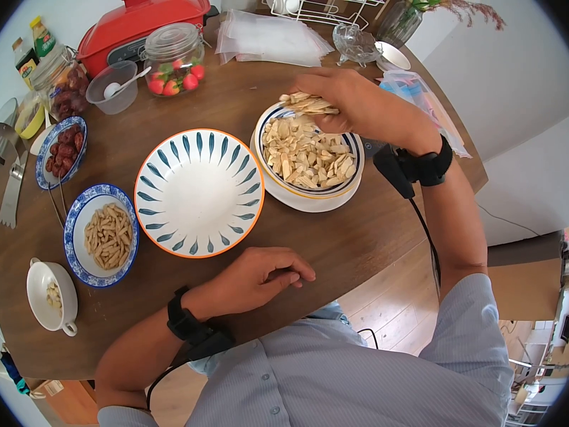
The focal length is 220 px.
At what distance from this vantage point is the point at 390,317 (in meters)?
1.164

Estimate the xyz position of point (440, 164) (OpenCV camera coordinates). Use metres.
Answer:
(0.160, -0.050, 0.177)

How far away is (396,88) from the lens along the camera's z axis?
374 millimetres

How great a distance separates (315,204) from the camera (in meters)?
0.336

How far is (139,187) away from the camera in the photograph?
0.243m

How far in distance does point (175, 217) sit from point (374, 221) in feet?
1.097

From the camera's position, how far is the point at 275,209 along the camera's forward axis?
1.072ft

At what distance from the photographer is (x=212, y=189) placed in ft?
1.008

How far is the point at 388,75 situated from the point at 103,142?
0.613 m

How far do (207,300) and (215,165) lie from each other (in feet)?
0.648

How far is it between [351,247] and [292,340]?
18.3cm

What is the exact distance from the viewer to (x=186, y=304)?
0.222 meters

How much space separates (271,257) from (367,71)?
0.549 meters

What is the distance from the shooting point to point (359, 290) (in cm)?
111.3

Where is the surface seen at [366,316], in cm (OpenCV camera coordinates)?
(49.4, 61.2, 112.8)

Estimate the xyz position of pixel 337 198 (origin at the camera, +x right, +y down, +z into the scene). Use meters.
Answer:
(0.086, -0.024, 0.344)

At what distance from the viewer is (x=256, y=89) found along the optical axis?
37.9cm
